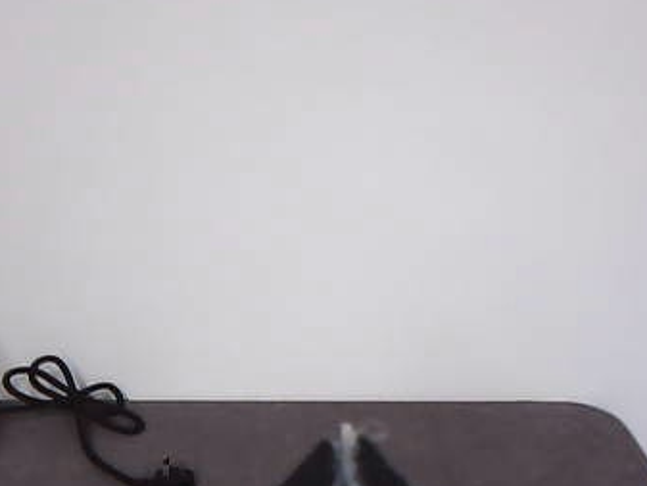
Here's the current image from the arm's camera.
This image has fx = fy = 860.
Estimate the camera's range to the point at (384, 423). Report lengths in centimetres.
Answer:
92.5 centimeters
What's the distance to the point at (488, 104) from the camera position, in centimetres?
Answer:
83.7 centimeters
Find the depth of the point at (8, 143). Report lengths in centimetres.
Answer:
82.1 centimeters
Estimate how far the point at (384, 423) lies from the point at (609, 323) in the physical scene. Report lengths in centimetres.
Answer:
27.0 centimeters
What's the 3D distance the point at (45, 448) to the point at (434, 252), in centimetres?
Answer:
43.6 centimeters
